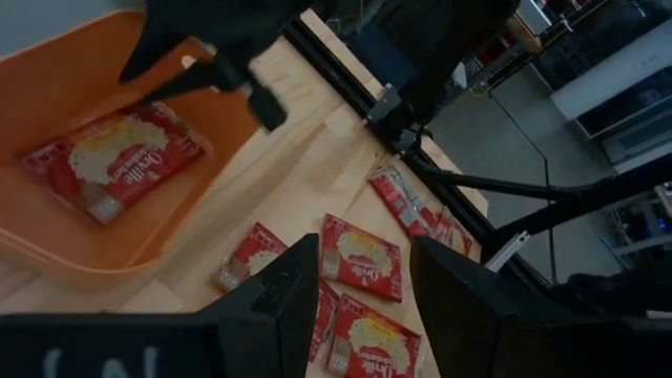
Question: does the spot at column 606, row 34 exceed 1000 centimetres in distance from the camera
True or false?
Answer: false

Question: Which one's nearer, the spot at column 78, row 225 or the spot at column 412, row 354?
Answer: the spot at column 78, row 225

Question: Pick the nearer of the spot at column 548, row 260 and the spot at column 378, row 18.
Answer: the spot at column 378, row 18

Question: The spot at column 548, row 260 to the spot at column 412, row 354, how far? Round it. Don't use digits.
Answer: three hundred eight centimetres

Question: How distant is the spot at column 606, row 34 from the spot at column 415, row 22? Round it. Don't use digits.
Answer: four hundred twelve centimetres

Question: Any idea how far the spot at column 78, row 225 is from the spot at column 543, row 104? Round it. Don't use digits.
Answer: six hundred nine centimetres

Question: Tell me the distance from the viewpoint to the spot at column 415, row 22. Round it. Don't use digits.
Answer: two hundred one centimetres

